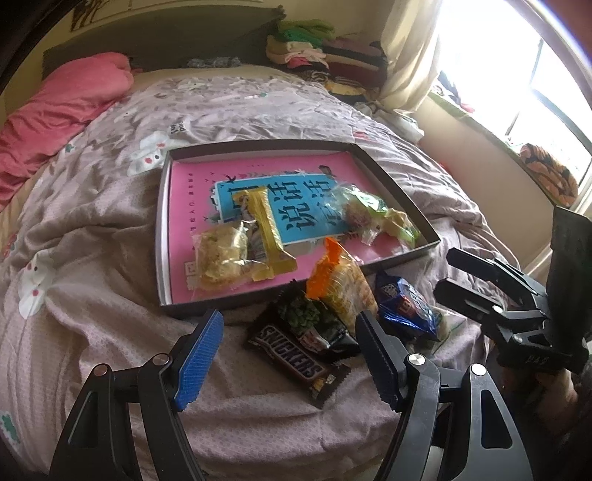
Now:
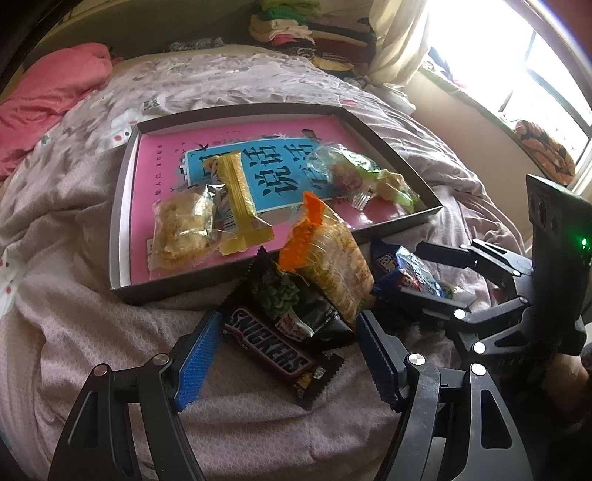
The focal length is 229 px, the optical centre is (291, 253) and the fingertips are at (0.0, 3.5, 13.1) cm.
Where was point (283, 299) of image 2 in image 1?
[307, 319]
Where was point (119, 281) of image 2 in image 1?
[165, 298]
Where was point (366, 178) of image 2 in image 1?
[375, 216]
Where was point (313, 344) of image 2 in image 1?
[326, 355]
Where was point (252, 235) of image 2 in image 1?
[279, 266]
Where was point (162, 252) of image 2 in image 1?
[204, 277]
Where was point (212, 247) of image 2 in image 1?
[246, 275]
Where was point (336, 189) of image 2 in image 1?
[348, 225]
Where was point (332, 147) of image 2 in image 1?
[346, 187]
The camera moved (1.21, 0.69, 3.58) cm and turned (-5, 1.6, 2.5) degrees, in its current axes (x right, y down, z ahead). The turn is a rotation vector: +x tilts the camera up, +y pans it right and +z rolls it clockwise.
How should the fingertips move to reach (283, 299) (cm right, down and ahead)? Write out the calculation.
Same point in image 1: (307, 319)
Lens distortion: small
Without the rotation = (307, 319) rotated by (5, -1.6, -2.5) degrees = (303, 297)
Disparity in x = 303 - 283 = 20 px
Pixels from centre = 303 - 291 = 12 px
Depth = (focal length * move right - pixels from centre * move ahead) / disparity = (229 * 1.21 - 12 * 3.58) / 20 = (277.09 - 42.96) / 20 = 234.13 / 20 = 11.7 cm
Right of the camera = (x - centre x) * depth / focal length = (283 - 291) * 11.7 / 229 = -0.4 cm
Down from the camera = (y - centre y) * depth / focal length = (299 - 253) * 11.7 / 229 = 2.4 cm
Offset = (right, down, depth) - fingertips = (-0.4, 2.4, 11.7) - (0.0, 3.5, 13.1) = (-0.4, -1.1, -1.4) cm
Between the fingers? maybe
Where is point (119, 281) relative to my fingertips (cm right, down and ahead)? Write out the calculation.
Same point in image 1: (165, 298)
Lens distortion: too large to triangulate
Estimated depth: about 11.5 cm
Right of the camera: about -11.0 cm
Down from the camera: about 1.8 cm
Offset = (right, down, depth) - fingertips = (-11.0, 1.8, 11.5) - (0.0, 3.5, 13.1) = (-11.0, -1.7, -1.6) cm
Between the fingers? no
